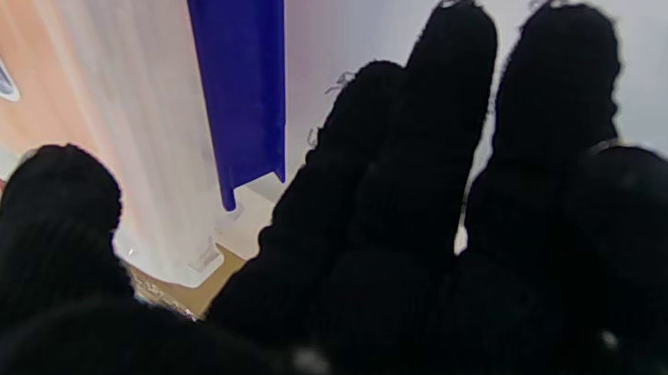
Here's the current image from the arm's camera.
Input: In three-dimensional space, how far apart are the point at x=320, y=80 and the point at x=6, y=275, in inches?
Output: I get 4.9 inches.
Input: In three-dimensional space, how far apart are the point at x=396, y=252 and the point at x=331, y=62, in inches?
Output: I get 3.8 inches.
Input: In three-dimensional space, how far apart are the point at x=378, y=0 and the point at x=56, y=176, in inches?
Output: I get 4.0 inches.
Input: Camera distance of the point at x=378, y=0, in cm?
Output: Depth: 15.1 centimetres.
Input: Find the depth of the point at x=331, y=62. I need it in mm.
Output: Maybe 179 millimetres.
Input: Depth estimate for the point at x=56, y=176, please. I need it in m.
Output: The camera is 0.115 metres from the point at x=56, y=176.
